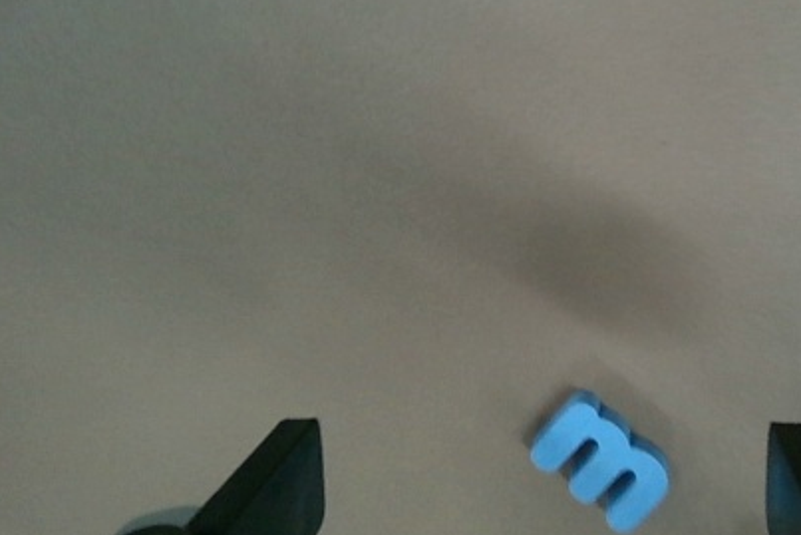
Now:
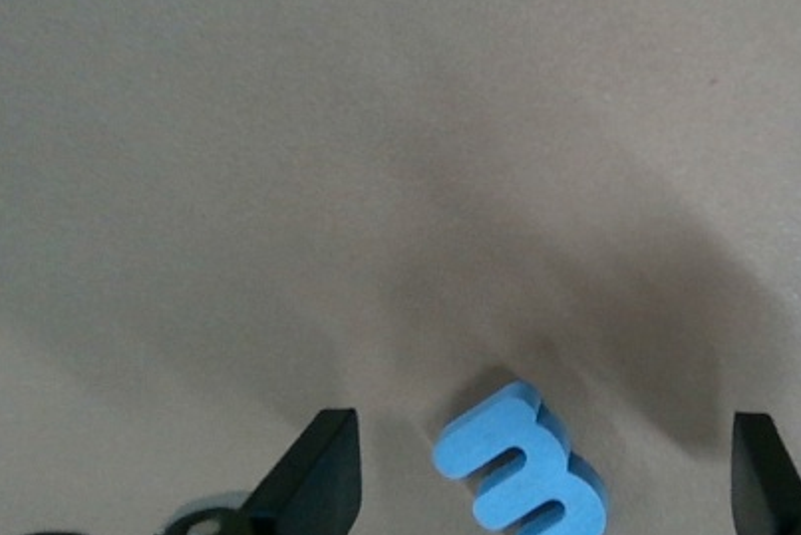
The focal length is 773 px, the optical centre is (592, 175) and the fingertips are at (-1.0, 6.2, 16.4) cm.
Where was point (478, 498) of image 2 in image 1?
[570, 481]
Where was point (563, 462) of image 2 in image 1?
[625, 441]
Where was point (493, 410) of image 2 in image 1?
[566, 415]
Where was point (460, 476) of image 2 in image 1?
[554, 469]
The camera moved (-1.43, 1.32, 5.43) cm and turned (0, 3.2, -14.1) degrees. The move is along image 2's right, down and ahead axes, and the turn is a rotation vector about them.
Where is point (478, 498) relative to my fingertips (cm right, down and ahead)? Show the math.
Same point in image 1: (570, 481)
Lens distortion: small
Corrected for the turn = (570, 481) rotated by (0, -3.2, 14.1) degrees = (453, 463)
Disparity in y = 463 - 498 = -35 px
Pixels from centre = 463 - 175 = 288 px
Depth = (focal length × move down - pixels from centre × move ahead) / disparity = (773 × 1.32 - 288 × 5.43) / (-35) = (1020.36 - 1563.84) / (-35) = -543.48 / (-35) = 15.5 cm
Right of the camera = (x - centre x) × depth / focal length = (478 - 592) × 15.5 / 773 = -2.3 cm
Down from the camera = (y - centre y) × depth / focal length = (498 - 175) × 15.5 / 773 = 6.5 cm
From the fingertips = (right, down, depth) - fingertips = (-2.3, 6.5, 15.5) - (-1.0, 6.2, 16.4) = (-1.3, 0.3, -0.9) cm
Is that point where the fingertips would close? yes
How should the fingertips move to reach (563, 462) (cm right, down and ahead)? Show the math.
Same point in image 1: (625, 441)
Lens distortion: small
Corrected for the turn = (625, 441) rotated by (0, -3.2, 14.1) degrees = (516, 436)
Disparity in x = 516 - 563 = -47 px
Pixels from centre = 516 - 592 = -76 px
Depth = (focal length × move right - pixels from centre × move ahead) / disparity = (773 × (-1.43) - (-76) × 5.43) / (-47) = (-1105.39 - (-412.68)) / (-47) = -692.71 / (-47) = 14.7 cm
Right of the camera = (x - centre x) × depth / focal length = (563 - 592) × 14.7 / 773 = -0.6 cm
Down from the camera = (y - centre y) × depth / focal length = (462 - 175) × 14.7 / 773 = 5.5 cm
From the fingertips = (right, down, depth) - fingertips = (-0.6, 5.5, 14.7) - (-1.0, 6.2, 16.4) = (0.4, -0.7, -1.7) cm
Is that point where the fingertips would close? yes
